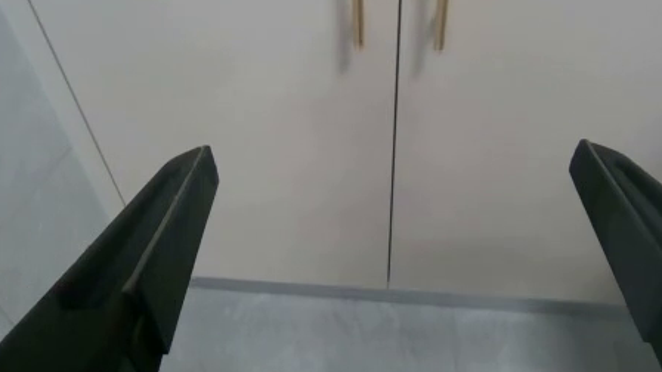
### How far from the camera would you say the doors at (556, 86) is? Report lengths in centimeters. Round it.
Depth: 47 cm.

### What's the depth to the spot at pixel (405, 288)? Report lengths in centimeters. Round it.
It's 74 cm away.

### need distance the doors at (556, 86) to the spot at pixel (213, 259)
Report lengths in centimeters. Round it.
I get 53 cm.

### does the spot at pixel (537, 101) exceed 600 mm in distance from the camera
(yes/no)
No

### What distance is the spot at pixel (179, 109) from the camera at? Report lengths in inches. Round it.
That's 22 in.

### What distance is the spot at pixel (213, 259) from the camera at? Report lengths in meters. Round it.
Roughly 0.75 m from the viewpoint.

